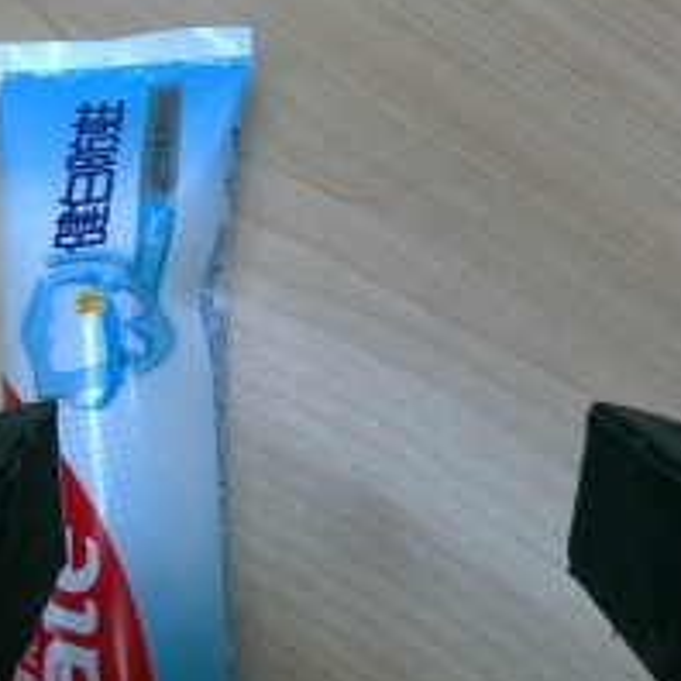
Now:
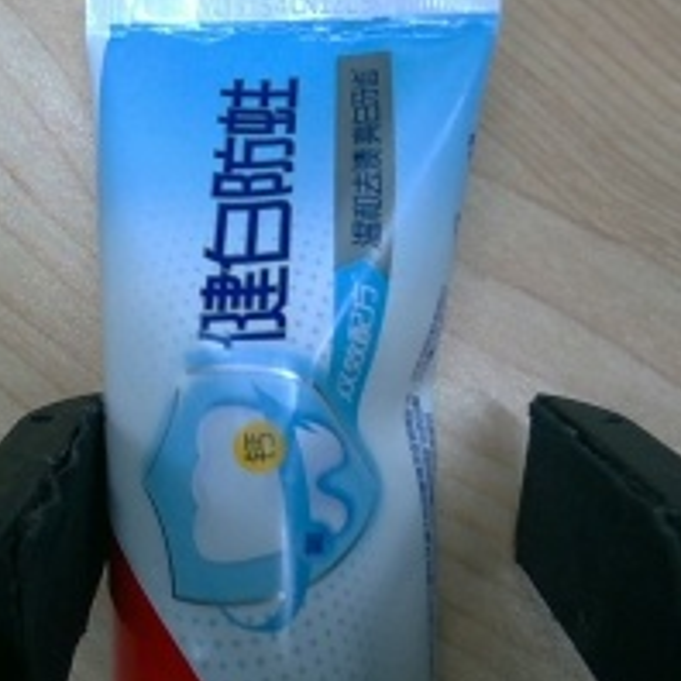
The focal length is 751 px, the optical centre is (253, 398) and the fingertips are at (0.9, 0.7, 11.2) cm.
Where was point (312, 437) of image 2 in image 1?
[123, 298]
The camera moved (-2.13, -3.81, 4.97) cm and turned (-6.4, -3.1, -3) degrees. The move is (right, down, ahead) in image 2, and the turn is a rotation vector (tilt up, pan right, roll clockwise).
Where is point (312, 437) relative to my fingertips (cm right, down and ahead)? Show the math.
Match in image 1: (123, 298)
Lens distortion: small
With the camera's turn undone = (123, 298) rotated by (6.4, 3.1, 3) degrees = (170, 206)
Parallax in y = 206 - 437 = -231 px
Pixels from centre = 206 - 398 = -192 px
Depth = (focal length · move down - pixels from centre · move ahead) / parallax = (751 · (-3.81) - (-192) · 4.97) / (-231) = (-2861.31 - (-954.24)) / (-231) = -1907.07 / (-231) = 8.3 cm
Right of the camera = (x - centre x) · depth / focal length = (312 - 253) · 8.3 / 751 = 0.7 cm
Down from the camera = (y - centre y) · depth / focal length = (437 - 398) · 8.3 / 751 = 0.4 cm
Offset = (right, down, depth) - fingertips = (0.7, 0.4, 8.3) - (0.9, 0.7, 11.2) = (-0.2, -0.3, -2.9) cm
Between the fingers? maybe
